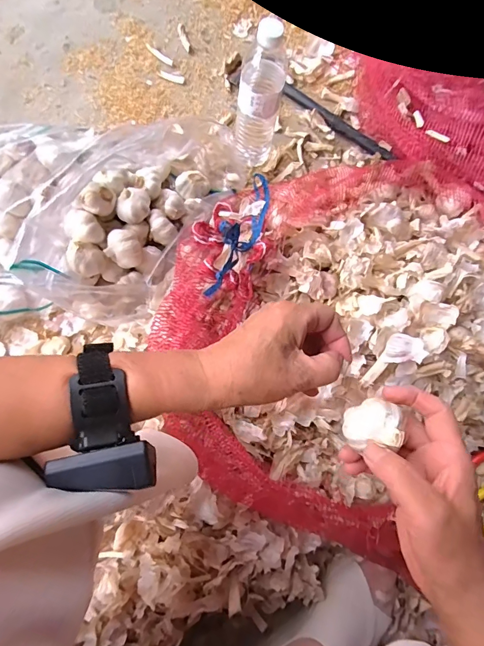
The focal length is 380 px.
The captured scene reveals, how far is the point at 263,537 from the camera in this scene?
0.45 meters

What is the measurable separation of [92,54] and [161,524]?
2.587 feet

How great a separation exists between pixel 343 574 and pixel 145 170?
2.155 ft

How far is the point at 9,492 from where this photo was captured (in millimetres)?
218

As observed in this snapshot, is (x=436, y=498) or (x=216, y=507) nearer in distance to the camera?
(x=436, y=498)

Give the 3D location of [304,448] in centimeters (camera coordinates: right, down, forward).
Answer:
(8.3, 16.7, 51.0)

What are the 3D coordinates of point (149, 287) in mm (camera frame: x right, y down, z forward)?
(-137, -53, 571)

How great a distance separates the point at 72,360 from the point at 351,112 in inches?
25.72

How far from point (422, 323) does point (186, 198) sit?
1.304 ft

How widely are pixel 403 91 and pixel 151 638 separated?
2.703 feet

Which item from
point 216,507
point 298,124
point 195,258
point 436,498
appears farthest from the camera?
point 298,124

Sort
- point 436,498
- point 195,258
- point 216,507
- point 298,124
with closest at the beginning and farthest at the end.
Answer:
point 436,498 < point 216,507 < point 195,258 < point 298,124

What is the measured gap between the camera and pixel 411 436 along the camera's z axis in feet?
1.00

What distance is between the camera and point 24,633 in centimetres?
16.7

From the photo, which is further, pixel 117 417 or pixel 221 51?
pixel 221 51

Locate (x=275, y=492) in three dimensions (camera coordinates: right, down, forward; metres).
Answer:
(0.042, 0.213, 0.481)

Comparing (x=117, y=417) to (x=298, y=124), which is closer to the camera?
(x=117, y=417)

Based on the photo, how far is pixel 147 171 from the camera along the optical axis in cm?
61.1

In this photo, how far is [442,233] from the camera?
1.753 feet

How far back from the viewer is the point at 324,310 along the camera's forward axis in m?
0.30

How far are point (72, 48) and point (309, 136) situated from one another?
1.529ft

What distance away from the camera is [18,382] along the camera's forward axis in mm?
244

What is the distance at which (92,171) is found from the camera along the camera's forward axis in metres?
0.47
